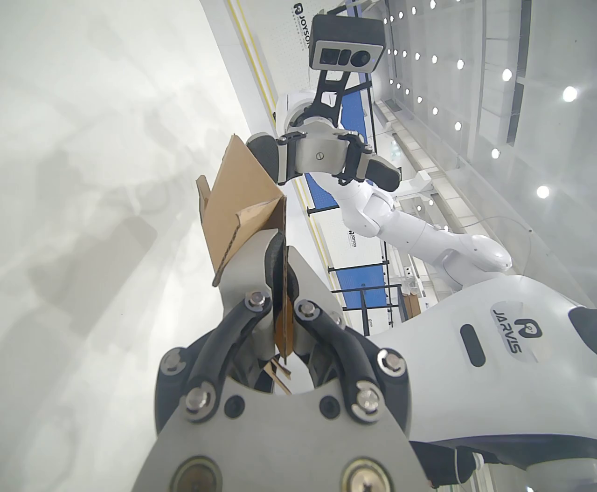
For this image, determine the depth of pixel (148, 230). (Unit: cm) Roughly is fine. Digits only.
28
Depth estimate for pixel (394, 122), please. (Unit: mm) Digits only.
6103
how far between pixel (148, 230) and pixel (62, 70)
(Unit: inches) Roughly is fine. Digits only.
7
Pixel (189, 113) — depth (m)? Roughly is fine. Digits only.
0.38
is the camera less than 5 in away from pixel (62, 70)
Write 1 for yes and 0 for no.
0
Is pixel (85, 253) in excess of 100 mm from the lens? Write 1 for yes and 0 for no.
1
